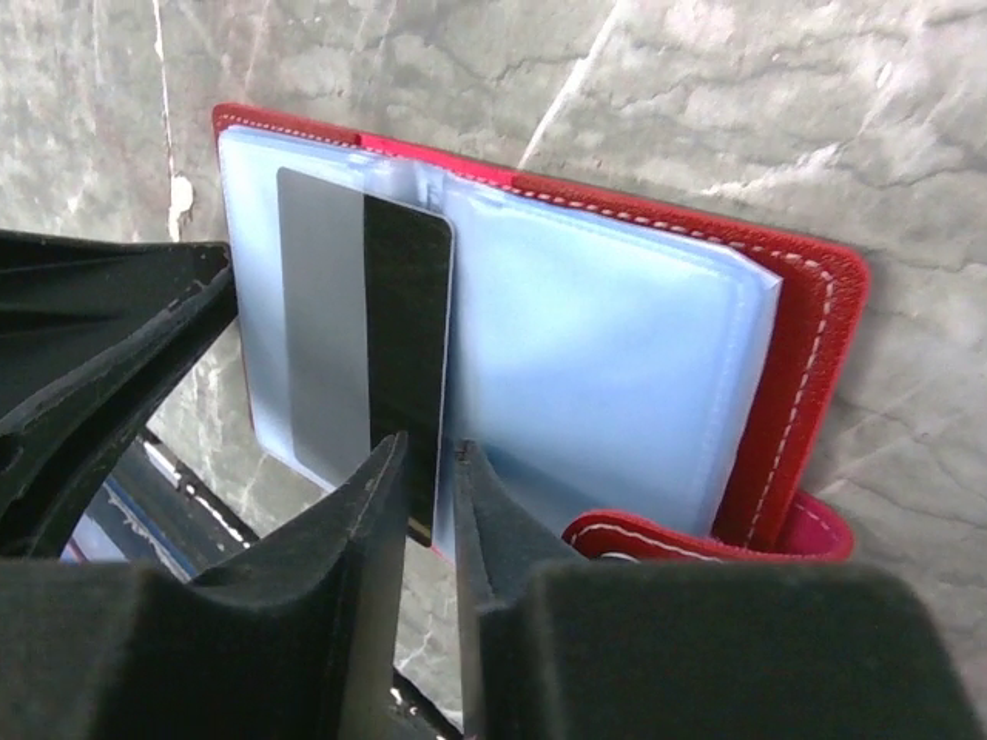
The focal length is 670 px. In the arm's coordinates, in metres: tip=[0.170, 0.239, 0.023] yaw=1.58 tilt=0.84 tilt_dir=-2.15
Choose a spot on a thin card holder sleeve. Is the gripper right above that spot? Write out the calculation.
Thin card holder sleeve: pixel (776, 523)
Spot straight below the gripper: (470, 427)
Offset right in the picture ≈ 0.069 m
Offset up in the picture ≈ 0.010 m (as if seen from straight overhead; perspective puts the point's pixel below the landing spot)
Picture right, in the arm's axes = (cos(yaw), sin(yaw)) = (cos(1.58), sin(1.58)) = (-0.009, 1.000)
Picture up, in the arm's axes = (-sin(yaw), cos(yaw)) = (-1.000, -0.009)
Move = offset right * picture right + offset up * picture up = 0.069 * (-0.009, 1.000) + 0.010 * (-1.000, -0.009) = (-0.011, 0.069) m
New position = tip + move = (0.170, 0.239) + (-0.011, 0.069) = (0.159, 0.308) m
Distance to move = sqrt((-0.011)^2 + 0.069^2) = 0.070 m
Lined up (within 0.02 m)? 0.070 >= 0.02, so no
